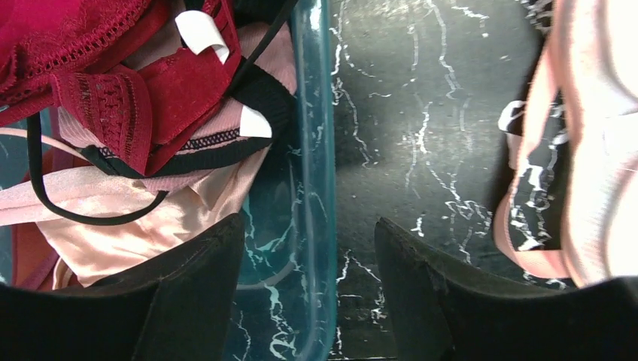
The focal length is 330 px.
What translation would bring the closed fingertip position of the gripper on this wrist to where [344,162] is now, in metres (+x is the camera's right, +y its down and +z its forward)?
(0.024, -0.033, 0.081)

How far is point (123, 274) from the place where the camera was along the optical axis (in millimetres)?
83

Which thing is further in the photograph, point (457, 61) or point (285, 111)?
point (457, 61)

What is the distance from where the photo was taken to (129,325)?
0.058m

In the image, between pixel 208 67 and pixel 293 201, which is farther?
pixel 293 201

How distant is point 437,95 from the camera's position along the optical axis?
0.207 meters

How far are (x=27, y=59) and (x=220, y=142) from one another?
0.250 ft

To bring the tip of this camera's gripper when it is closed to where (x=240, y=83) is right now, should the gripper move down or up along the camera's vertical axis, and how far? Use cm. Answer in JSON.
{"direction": "up", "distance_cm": 6.1}

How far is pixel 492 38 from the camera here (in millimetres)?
192

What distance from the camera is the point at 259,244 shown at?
0.868ft

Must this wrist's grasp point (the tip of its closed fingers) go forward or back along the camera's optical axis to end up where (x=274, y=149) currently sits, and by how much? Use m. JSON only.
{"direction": "forward", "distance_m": 0.084}

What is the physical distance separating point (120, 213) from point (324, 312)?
17.9 centimetres

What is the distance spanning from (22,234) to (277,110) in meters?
0.225

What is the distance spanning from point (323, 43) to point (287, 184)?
10.0 cm

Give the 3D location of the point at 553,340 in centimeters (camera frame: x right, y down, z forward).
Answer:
(3.3, 2.2, 4.4)

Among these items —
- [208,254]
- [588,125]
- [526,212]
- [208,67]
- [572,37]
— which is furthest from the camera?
[526,212]

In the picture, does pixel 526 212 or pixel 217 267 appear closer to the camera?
pixel 217 267

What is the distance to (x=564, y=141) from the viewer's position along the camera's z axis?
0.208 metres

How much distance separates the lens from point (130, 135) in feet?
0.449

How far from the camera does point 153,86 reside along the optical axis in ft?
0.476

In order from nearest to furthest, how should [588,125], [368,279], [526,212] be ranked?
[588,125]
[526,212]
[368,279]

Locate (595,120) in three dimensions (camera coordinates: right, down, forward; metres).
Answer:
(0.169, -0.038, 0.192)

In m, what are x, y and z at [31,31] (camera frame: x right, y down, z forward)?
(-0.106, -0.057, 0.121)

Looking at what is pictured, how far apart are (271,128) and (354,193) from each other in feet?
0.360

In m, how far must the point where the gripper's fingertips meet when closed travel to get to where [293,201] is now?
0.098

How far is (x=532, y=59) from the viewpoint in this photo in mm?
194

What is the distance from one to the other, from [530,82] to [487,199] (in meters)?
0.081
